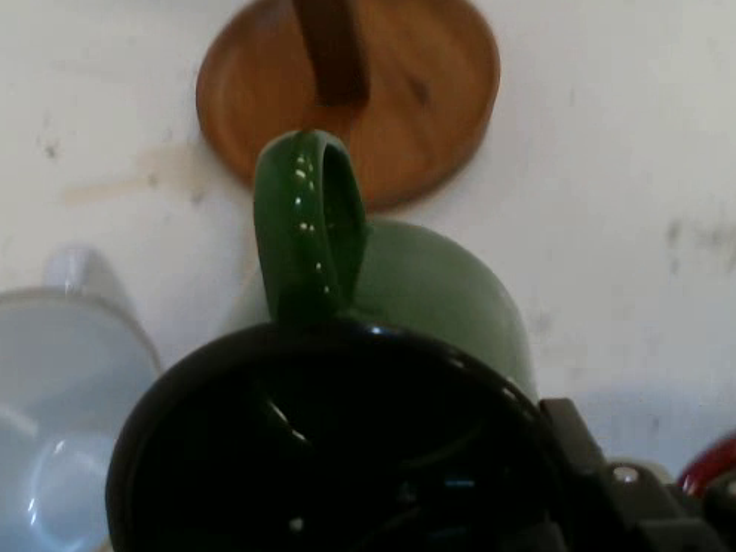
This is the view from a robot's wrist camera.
Which is nearest the camera out of pixel column 662, row 330 and pixel column 161, row 278?

From the camera's viewpoint, the closer of pixel column 662, row 330 and pixel column 161, row 278 is pixel column 662, row 330.

Estimate how far from the lens pixel column 288, row 258 is.

The camera's distance to pixel column 288, row 258 comes out to 0.144 m.

Where along the depth axis is pixel column 175, row 337, counting from the camera?

The camera's distance to pixel column 175, row 337 comes out to 0.405 m.

Pixel column 405, row 211 — depth?

Looking through the camera, pixel column 405, row 211 is about 0.412 m away.

what depth is pixel column 423, row 207 at

The distance from the camera to pixel column 423, row 207 is 0.412 m.

How far is pixel column 558, row 250 from me, looking through this camera?

Pixel column 558, row 250 sits 0.388 m from the camera.

